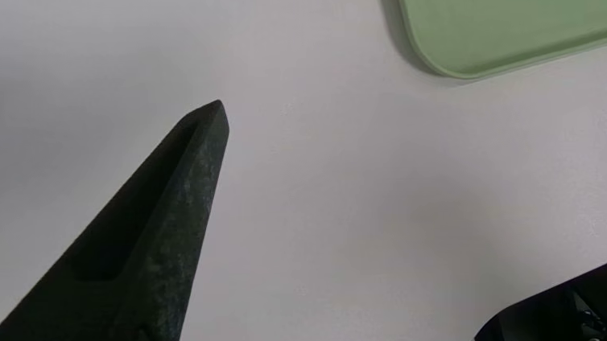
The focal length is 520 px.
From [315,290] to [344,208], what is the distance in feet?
0.153

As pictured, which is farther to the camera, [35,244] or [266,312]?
[266,312]

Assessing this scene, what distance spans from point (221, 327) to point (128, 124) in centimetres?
11.3

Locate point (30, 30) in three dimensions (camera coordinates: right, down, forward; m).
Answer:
(-0.124, -0.065, 0.254)

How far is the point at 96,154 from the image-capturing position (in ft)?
0.864

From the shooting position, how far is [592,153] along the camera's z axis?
30.9cm

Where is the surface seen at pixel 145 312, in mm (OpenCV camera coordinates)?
(-23, 21, 83)

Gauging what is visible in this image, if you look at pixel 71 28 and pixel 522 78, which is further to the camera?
pixel 522 78

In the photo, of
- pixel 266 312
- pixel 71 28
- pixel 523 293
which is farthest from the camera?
pixel 523 293

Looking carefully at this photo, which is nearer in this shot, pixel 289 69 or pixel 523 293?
pixel 289 69

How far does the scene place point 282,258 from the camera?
0.925 ft

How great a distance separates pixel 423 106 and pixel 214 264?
0.141 m

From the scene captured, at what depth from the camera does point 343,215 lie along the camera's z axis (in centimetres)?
28.6

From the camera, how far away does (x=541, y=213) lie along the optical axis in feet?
1.004

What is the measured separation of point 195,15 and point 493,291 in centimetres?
22.9

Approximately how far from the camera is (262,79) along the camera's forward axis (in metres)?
0.273

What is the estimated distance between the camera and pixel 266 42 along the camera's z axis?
271 mm

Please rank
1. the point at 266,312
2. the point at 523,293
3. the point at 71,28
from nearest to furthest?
the point at 71,28
the point at 266,312
the point at 523,293

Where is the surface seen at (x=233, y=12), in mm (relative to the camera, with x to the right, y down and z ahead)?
(-35, -81, 267)

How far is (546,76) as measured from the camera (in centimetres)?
30.0

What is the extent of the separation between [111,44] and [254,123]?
0.252 feet

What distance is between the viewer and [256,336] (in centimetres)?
28.3

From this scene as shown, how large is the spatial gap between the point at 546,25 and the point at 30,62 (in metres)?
0.277
